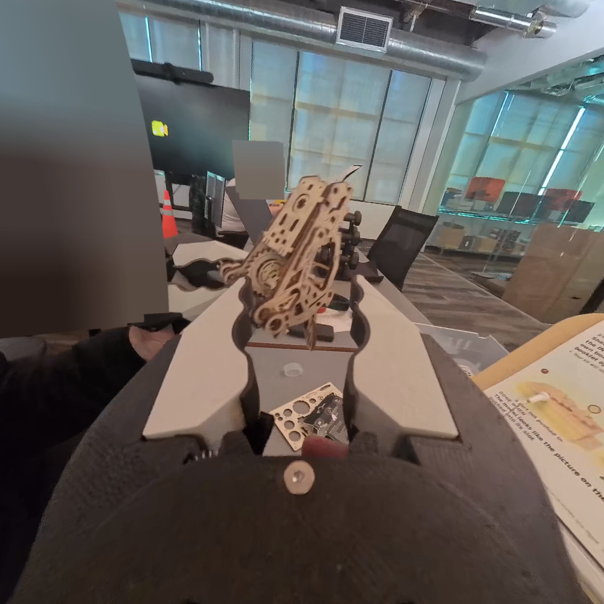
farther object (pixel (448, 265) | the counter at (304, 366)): pixel (448, 265)
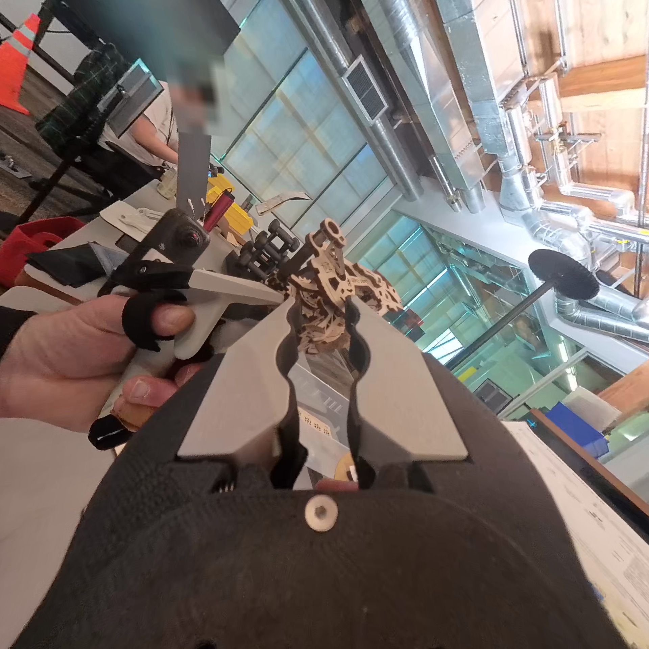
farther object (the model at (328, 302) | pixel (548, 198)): pixel (548, 198)
